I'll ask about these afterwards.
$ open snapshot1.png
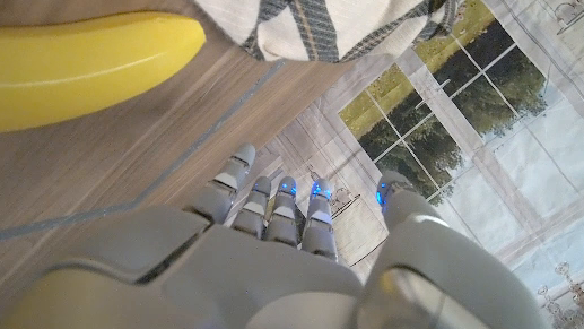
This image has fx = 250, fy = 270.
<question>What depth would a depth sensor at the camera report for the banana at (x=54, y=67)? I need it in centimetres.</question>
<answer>11 centimetres</answer>
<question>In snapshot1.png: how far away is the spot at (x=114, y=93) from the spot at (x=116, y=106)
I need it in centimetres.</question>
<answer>6 centimetres</answer>
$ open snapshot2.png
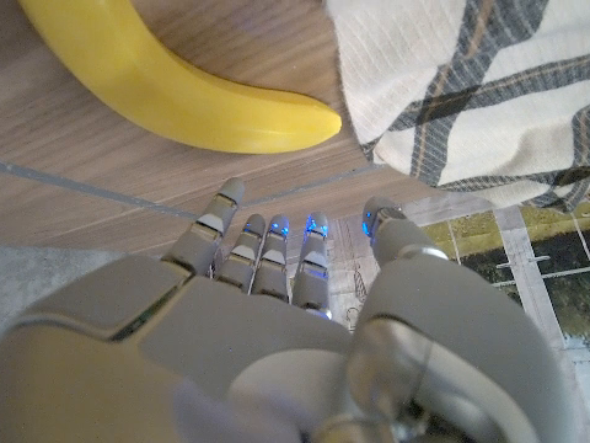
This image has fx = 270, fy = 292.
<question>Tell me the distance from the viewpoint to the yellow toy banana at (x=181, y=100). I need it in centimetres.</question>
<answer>13 centimetres</answer>
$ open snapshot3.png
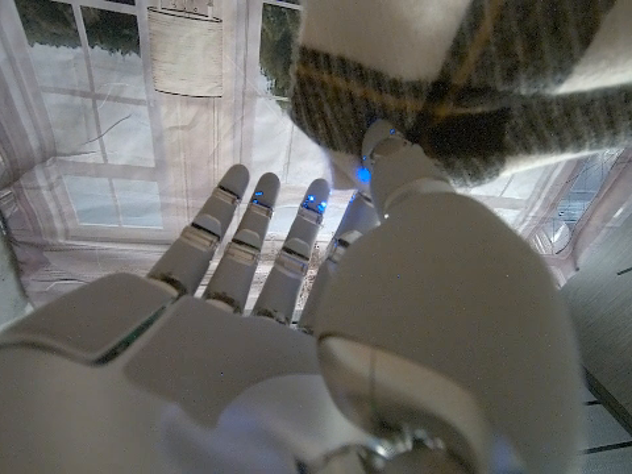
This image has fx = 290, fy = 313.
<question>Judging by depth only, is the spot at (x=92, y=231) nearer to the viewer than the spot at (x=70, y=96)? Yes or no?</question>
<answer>No</answer>
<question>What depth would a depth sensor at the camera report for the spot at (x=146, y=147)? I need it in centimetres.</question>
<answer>54 centimetres</answer>
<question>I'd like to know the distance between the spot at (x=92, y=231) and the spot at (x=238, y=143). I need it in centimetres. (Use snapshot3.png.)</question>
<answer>37 centimetres</answer>
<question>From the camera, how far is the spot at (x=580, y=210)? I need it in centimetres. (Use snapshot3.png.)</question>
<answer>86 centimetres</answer>
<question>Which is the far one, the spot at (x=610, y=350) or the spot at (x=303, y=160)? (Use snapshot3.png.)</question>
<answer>The spot at (x=610, y=350)</answer>
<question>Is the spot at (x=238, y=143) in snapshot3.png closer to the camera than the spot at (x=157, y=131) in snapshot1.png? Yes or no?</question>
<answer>No</answer>
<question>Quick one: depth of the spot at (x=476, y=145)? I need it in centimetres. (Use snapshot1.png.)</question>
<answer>49 centimetres</answer>
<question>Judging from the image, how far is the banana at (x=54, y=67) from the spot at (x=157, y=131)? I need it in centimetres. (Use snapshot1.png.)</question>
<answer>14 centimetres</answer>
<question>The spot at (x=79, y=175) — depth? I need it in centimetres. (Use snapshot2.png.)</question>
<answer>22 centimetres</answer>
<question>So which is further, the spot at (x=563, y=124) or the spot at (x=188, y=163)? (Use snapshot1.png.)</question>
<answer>The spot at (x=563, y=124)</answer>
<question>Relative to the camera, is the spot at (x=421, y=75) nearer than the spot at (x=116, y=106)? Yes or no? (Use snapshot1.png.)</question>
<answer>No</answer>
